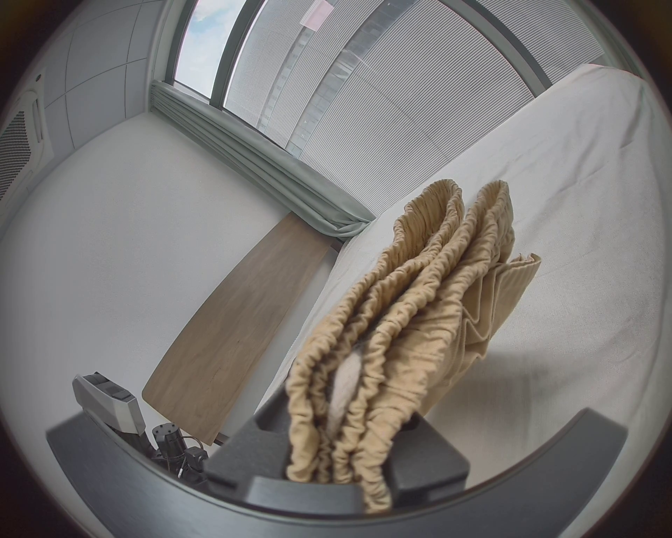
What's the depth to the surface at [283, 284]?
It's about 104.0 centimetres away.

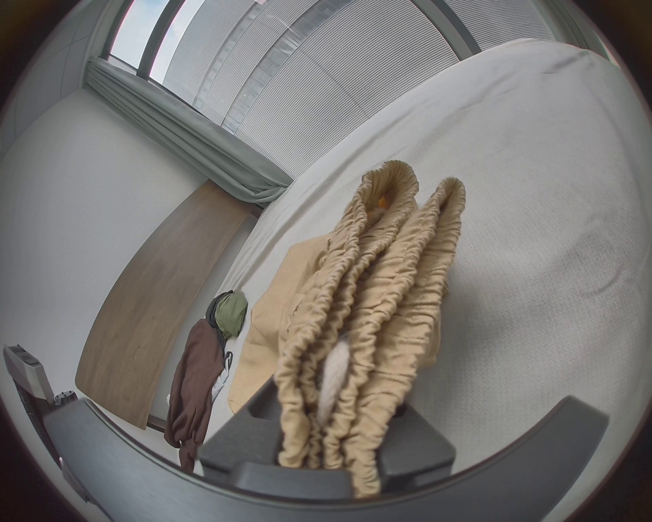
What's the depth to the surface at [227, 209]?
It's about 105.6 centimetres away.

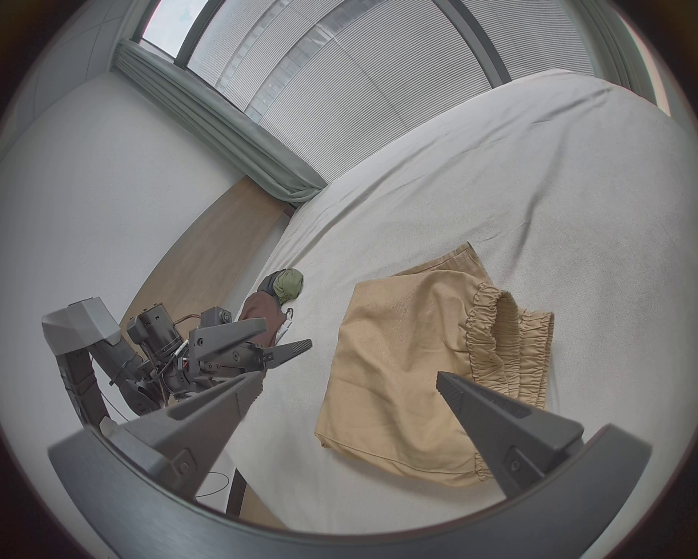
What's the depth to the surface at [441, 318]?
It's about 19.3 centimetres away.

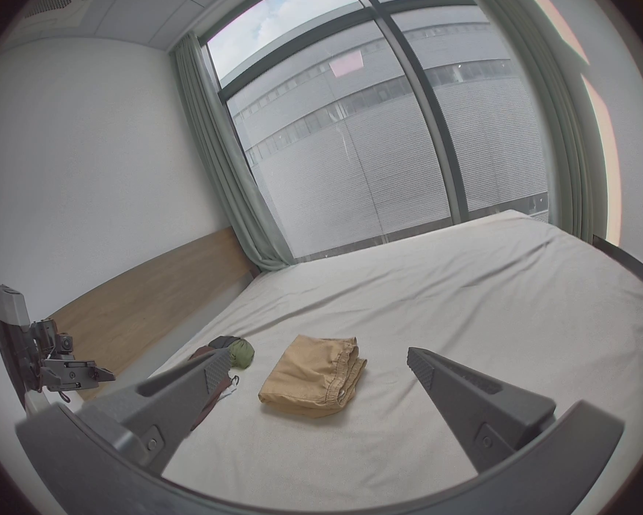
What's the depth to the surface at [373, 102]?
It's about 104.7 centimetres away.

